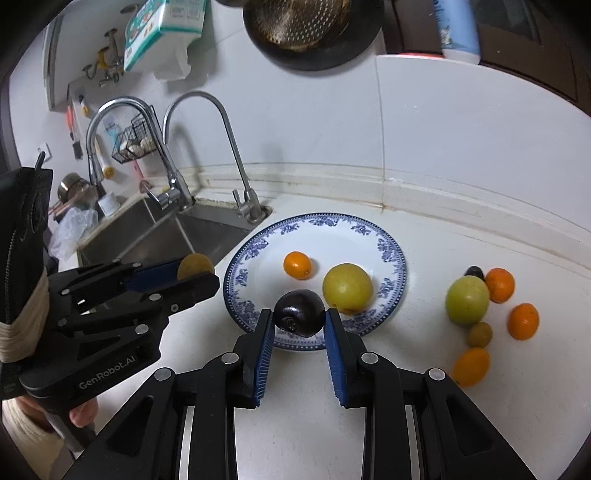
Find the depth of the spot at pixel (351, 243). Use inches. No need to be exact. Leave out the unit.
12
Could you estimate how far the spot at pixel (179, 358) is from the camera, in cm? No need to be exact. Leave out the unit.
21
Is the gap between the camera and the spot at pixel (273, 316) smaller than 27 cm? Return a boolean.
true
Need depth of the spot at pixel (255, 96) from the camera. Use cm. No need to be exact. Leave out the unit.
35
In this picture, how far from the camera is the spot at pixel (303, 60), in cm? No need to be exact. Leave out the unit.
24
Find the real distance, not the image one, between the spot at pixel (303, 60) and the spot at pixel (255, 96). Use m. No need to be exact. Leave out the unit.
0.14
